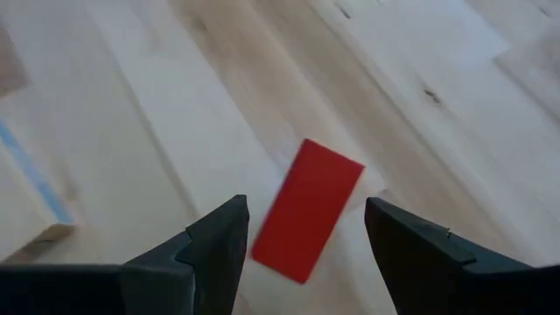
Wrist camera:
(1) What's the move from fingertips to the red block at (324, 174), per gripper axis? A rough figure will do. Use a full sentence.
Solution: Getting the fingertips onto the red block requires moving 1 centimetre right, 1 centimetre up and 2 centimetres forward.
